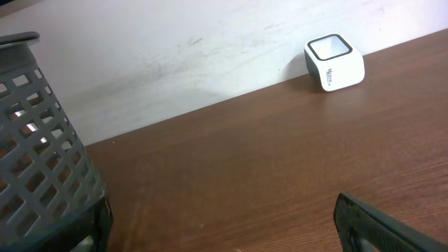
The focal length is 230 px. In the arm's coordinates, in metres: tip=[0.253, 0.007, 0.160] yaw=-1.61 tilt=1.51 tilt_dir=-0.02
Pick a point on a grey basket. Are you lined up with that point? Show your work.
Grey basket: at (50, 179)
Where the gripper would land if it went straight down: below the image
Gap right in the image: about -0.223 m
Gap up in the image: about 0.128 m
Image right, in the arm's axes = (cos(yaw), sin(yaw)) = (cos(-1.61), sin(-1.61)) = (-0.039, -0.999)
Image up, in the arm's axes = (-sin(yaw), cos(yaw)) = (0.999, -0.039)
Move = gap right * image right + gap up * image up = -0.223 * (-0.039, -0.999) + 0.128 * (0.999, -0.039) = (0.137, 0.218) m
New position = tip + move = (0.253, 0.007) + (0.137, 0.218) = (0.390, 0.225) m
Distance to move = sqrt(0.137^2 + 0.218^2) = 0.257 m
Lined up (within 0.02 m)? 0.257 >= 0.02, so no
